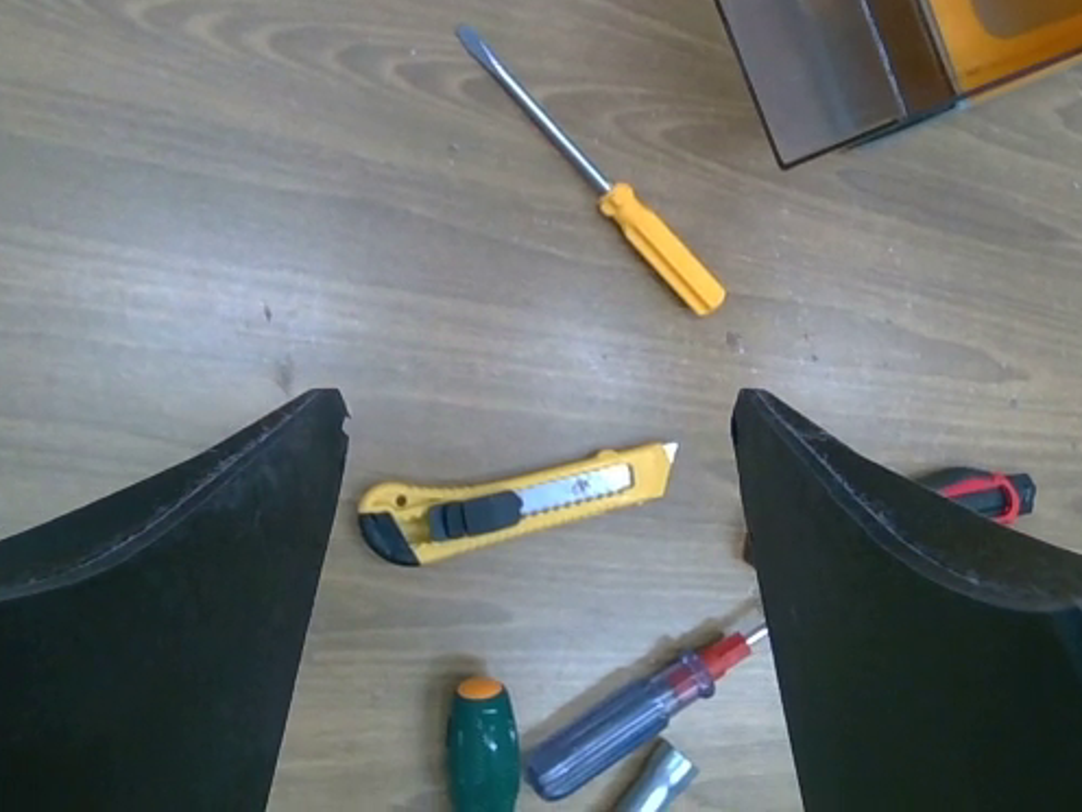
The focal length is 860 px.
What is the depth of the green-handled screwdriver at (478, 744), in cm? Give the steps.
Real size ≈ 2.6 cm
Endpoints: (446, 744), (518, 744)
Apparent size = 518 - 446 = 72 px
Distance = focal length × real size / apparent size = 860 × 2.6 / 72 = 31.1 cm
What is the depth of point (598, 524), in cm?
35.8
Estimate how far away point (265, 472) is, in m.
0.11
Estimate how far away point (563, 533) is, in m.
0.35
